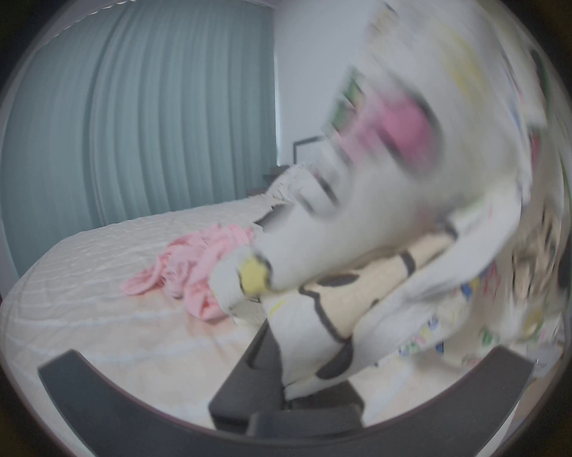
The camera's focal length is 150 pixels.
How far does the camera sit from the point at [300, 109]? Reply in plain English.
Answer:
Approximately 110.7 centimeters.
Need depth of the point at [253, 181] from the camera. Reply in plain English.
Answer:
I'd estimate 155.8 centimeters.
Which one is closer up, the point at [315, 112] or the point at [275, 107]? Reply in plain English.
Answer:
It looks like the point at [315, 112] is nearer.
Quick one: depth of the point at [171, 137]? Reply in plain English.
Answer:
About 93.2 centimeters.
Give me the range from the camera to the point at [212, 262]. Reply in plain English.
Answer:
It's roughly 23.0 centimeters from the lens.
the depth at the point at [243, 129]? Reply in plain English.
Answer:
130.6 centimeters from the camera.
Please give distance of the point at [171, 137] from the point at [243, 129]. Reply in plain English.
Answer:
Around 66.2 centimeters, point to point.
